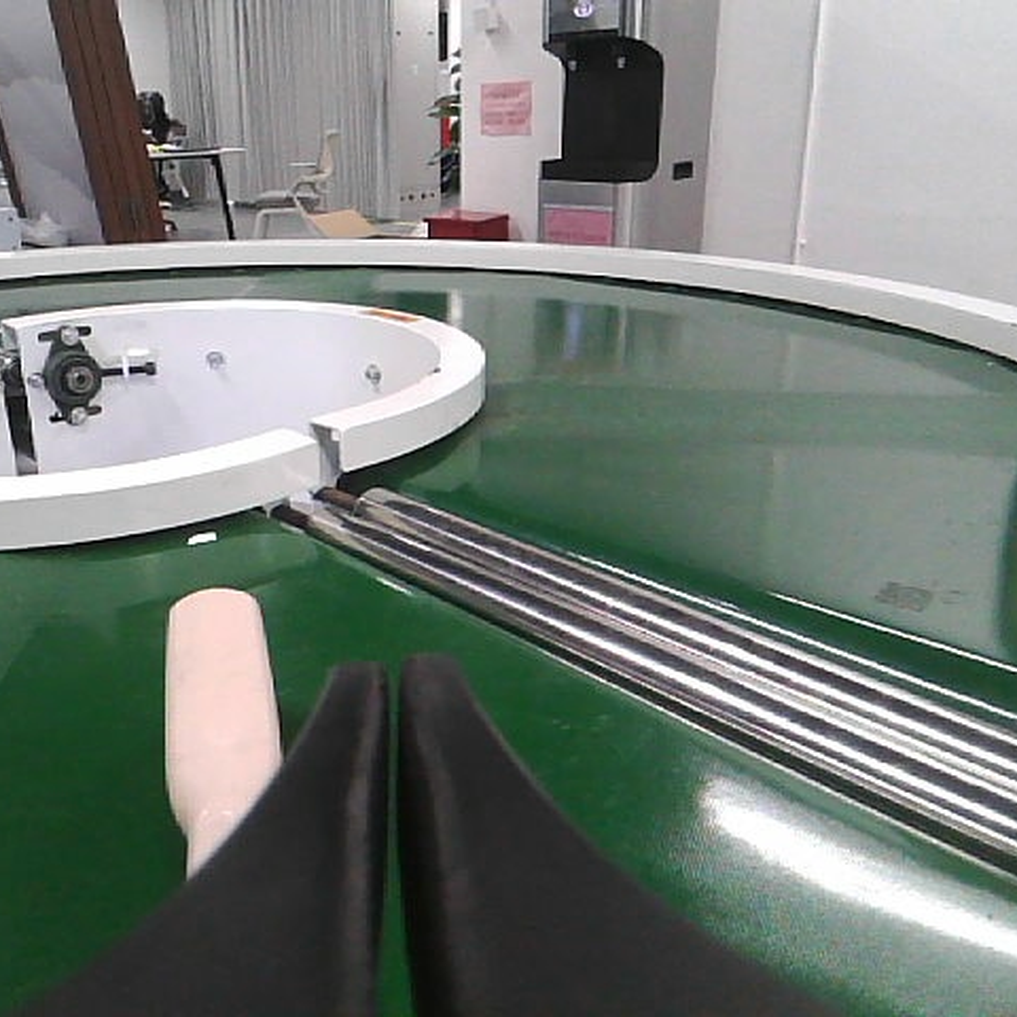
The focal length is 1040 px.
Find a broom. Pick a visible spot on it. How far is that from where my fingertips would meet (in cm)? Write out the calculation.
Where the fingertips would meet: at (383, 736), depth ≈ 12.0 cm
Broom: at (221, 710), depth ≈ 35.2 cm
Forward = object depth - fingertip depth = 35.2 - 12.0 = 23.2 cm
Right of the fingertips ≈ -5.4 cm
Down from the fingertips ≈ 4.9 cm
Total distance = √(forward² + right² + down²) = √(23.2² + (-5.4)² + 4.9²) = 24.3 cm
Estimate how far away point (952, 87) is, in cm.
302.7
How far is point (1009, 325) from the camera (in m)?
0.978
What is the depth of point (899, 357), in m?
1.003
